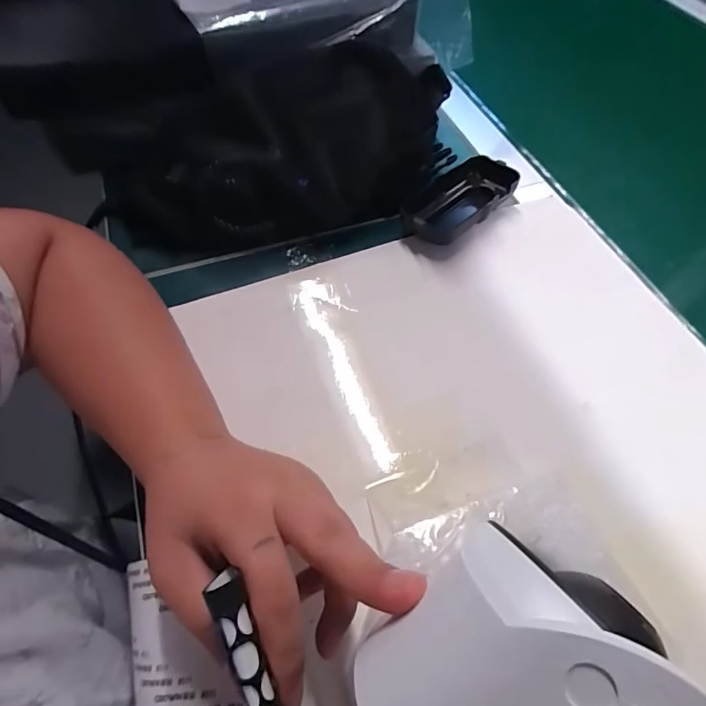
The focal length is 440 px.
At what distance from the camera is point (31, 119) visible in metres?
0.35

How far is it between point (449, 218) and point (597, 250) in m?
0.12

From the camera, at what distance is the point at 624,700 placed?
0.10 m

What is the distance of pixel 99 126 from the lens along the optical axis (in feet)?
1.19

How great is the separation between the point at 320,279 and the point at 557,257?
186 millimetres

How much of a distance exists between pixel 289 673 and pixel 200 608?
0.04 metres

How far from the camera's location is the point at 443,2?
16.32 inches

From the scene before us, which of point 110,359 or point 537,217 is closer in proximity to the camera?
point 110,359

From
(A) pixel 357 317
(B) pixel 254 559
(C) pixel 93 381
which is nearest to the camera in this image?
(B) pixel 254 559

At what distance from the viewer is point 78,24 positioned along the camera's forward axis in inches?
13.82

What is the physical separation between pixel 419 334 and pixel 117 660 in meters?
0.28

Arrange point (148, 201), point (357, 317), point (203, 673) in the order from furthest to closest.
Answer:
1. point (148, 201)
2. point (357, 317)
3. point (203, 673)

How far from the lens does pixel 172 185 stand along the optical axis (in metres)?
0.36

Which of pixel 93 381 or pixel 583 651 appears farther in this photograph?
pixel 93 381

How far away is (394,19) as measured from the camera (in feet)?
1.26

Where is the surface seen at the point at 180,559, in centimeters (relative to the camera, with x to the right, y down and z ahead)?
(-6.9, 8.2, 17.5)

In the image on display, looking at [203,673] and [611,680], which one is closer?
[611,680]

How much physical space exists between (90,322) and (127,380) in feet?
0.13

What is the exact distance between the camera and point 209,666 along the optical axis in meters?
0.21

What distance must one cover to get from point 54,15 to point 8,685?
44.4 centimetres

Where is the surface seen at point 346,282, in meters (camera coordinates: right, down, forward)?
(-0.005, -0.054, 0.341)

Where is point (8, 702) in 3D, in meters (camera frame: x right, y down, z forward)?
(-0.148, 0.150, 0.190)

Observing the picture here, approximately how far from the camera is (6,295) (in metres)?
0.23
